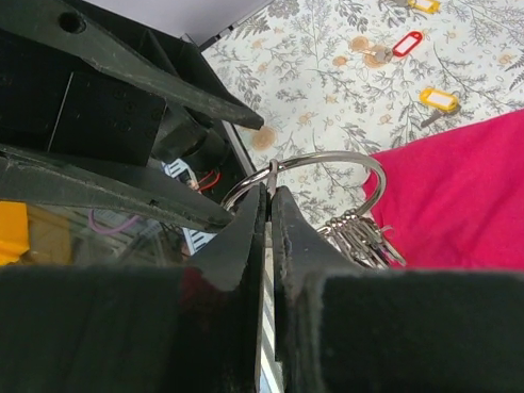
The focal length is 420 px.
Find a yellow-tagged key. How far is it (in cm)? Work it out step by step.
Position in the image: (443, 100)
Edge pixels: (421, 93), (456, 105)
Span in pixels = sqrt((456 - 421)**2 + (105 - 93)**2) = 37 px
Physical span ~ 4.6 cm
Distance = focal length * physical span / span in pixels = 420 * 4.6 / 37 = 52.2 cm
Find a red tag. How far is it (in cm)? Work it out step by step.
Position in the image: (405, 46)
Edge pixels: (395, 55), (419, 32)
Span in pixels = sqrt((419 - 395)**2 + (55 - 32)**2) = 33 px
Physical span ~ 4.8 cm
Distance = focal length * physical span / span in pixels = 420 * 4.8 / 33 = 61.1 cm
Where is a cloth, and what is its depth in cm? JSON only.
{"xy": [507, 191], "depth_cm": 42.5}
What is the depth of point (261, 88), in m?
0.66
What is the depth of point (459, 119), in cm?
50.0
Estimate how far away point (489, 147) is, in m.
0.46
